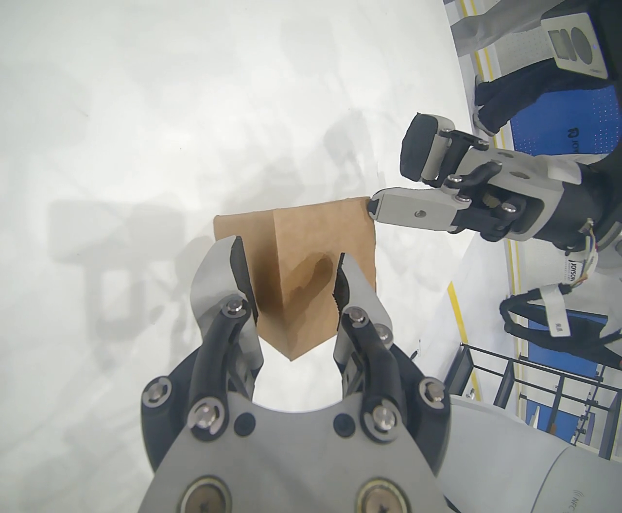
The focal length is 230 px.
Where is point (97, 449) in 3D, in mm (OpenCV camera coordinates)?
(-126, 119, 132)

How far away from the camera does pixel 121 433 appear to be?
140 mm

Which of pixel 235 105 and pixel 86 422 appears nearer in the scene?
pixel 86 422

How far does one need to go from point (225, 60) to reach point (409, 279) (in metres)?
0.343

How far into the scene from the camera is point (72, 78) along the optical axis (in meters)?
0.110

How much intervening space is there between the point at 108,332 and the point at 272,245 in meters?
0.115

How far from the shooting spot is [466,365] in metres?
2.066

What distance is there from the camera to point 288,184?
203 millimetres

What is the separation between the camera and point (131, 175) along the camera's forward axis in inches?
5.27

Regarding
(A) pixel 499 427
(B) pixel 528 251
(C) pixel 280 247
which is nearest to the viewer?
(C) pixel 280 247

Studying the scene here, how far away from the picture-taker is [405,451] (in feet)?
0.170

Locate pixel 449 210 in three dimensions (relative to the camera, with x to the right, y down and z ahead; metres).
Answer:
(0.087, -0.029, 0.130)

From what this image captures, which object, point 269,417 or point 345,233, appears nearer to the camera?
point 269,417

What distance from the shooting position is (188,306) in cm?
16.1

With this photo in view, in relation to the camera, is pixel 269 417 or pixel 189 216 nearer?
pixel 269 417

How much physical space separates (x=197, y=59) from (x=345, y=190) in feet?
0.539

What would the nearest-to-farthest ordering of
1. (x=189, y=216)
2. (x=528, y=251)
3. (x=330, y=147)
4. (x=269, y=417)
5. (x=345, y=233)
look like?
(x=269, y=417)
(x=345, y=233)
(x=189, y=216)
(x=330, y=147)
(x=528, y=251)

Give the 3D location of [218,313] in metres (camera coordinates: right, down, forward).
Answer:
(-0.031, 0.020, 0.090)

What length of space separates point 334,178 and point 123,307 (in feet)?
0.676

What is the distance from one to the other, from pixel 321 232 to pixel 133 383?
0.152 m

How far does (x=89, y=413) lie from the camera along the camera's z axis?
129 millimetres

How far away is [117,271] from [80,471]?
0.422 ft

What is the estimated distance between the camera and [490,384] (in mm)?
2743
